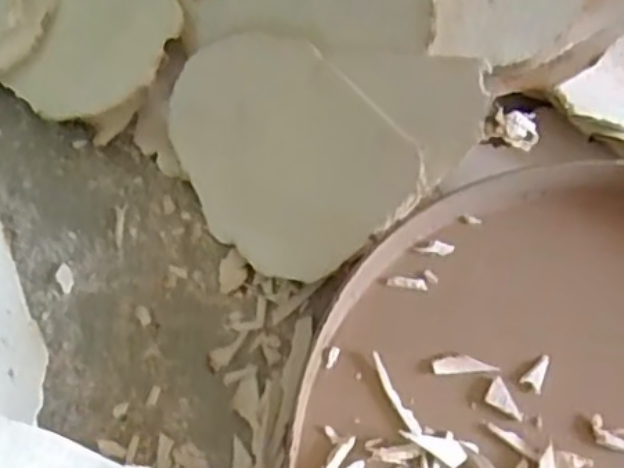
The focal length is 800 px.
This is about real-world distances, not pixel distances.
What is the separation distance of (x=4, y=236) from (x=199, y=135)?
0.399ft

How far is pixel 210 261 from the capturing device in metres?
0.43

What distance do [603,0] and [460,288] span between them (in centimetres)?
15.4

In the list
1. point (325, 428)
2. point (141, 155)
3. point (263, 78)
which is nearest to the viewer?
point (325, 428)

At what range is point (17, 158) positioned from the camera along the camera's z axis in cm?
46.7

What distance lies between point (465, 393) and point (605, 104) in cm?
17.0

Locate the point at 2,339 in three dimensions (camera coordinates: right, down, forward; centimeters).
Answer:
(-15.9, 5.4, 40.5)

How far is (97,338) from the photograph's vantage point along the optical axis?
1.355 feet

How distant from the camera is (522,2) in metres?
0.39

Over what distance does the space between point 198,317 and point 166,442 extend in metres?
0.07

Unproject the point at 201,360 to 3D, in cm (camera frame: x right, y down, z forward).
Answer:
(-5.7, 6.5, 40.7)

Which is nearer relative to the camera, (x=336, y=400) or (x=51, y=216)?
(x=336, y=400)

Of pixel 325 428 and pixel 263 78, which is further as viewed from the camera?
pixel 263 78

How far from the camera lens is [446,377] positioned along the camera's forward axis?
0.39m

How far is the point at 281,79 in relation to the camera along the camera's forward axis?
16.12 inches

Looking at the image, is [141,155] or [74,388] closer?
[74,388]

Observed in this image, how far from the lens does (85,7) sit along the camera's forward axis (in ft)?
1.54

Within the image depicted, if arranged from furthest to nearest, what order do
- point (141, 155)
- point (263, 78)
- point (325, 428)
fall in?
point (141, 155)
point (263, 78)
point (325, 428)

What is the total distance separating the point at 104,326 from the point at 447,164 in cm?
19.5

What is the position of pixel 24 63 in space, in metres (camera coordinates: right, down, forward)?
(-0.174, -0.103, 0.477)

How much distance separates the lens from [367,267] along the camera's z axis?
412mm

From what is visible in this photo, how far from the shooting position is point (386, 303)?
1.328 feet

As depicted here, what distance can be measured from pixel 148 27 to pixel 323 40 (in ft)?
0.37
